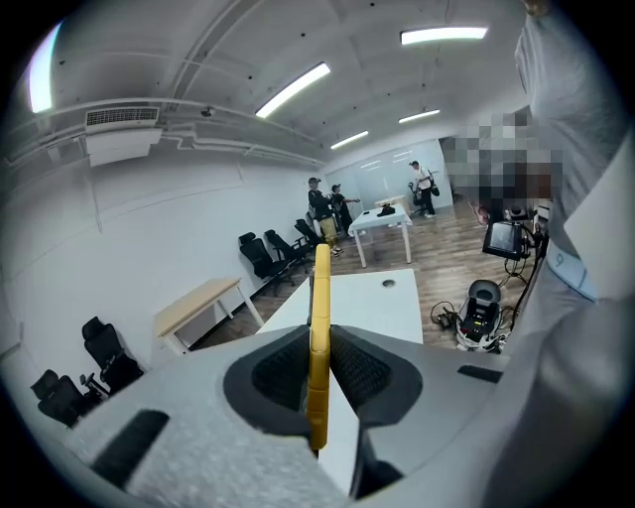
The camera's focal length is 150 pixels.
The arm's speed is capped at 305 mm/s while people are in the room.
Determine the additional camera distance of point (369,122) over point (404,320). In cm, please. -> 368
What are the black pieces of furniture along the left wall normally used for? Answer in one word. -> Sitting
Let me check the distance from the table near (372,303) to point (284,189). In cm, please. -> 400
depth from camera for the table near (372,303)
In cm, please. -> 52
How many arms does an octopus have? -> An octopus has eight arms.
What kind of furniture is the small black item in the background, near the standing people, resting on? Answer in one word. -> Table
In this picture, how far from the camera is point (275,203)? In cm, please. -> 350
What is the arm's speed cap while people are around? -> The arm's speed is capped at 305 mm/s.
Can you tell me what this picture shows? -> It is a wide, fisheye view from a gripper with a long yellow object between its dark jaws, in a white-walled room with tables, black chairs and a few people in the background.
